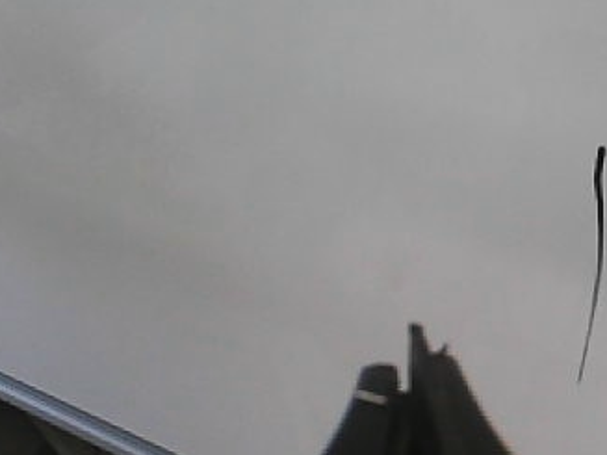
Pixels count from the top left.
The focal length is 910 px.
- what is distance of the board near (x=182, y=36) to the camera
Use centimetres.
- I'd estimate 45 centimetres.
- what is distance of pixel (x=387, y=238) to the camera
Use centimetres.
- I'd estimate 40 centimetres.
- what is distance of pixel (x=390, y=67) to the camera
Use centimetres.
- I'd estimate 38 centimetres.
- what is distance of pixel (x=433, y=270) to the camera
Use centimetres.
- I'd estimate 39 centimetres.
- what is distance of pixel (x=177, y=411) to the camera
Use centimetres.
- I'd estimate 51 centimetres.
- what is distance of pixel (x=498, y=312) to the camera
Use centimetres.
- I'd estimate 38 centimetres.
